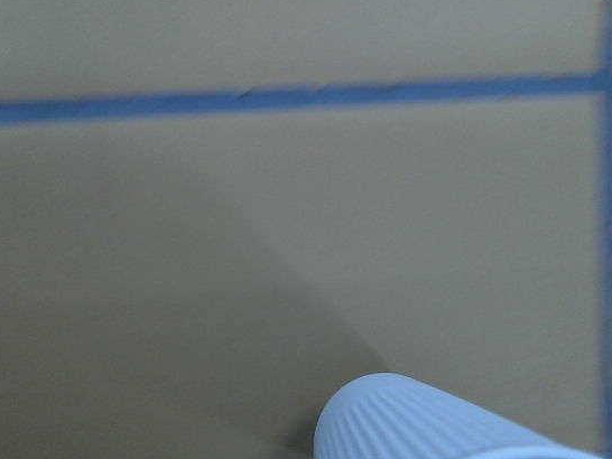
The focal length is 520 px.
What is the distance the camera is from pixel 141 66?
229 mm

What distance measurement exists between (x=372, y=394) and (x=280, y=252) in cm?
7.4

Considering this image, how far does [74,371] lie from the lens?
0.227m

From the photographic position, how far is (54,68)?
0.225 metres

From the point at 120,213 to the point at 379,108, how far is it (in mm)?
124

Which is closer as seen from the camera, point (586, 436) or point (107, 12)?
point (107, 12)

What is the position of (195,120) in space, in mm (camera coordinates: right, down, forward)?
(-49, -48, 231)

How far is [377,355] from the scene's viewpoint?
0.782 ft

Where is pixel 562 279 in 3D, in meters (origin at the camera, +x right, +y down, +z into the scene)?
(0.119, 0.023, 0.245)

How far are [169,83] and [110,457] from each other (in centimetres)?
17.0

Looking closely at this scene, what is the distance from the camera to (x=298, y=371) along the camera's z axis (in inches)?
9.27

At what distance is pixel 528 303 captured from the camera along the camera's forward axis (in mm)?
244

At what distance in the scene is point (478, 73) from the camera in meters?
0.240

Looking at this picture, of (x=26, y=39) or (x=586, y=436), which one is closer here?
(x=26, y=39)

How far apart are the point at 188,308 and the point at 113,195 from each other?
6.0 cm

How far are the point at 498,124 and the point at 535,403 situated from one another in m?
0.131

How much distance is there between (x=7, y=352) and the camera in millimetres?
225

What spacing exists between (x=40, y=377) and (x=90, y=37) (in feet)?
0.497

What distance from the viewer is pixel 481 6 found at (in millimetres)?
240

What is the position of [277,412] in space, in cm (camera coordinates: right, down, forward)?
(-1.3, 8.3, 23.4)
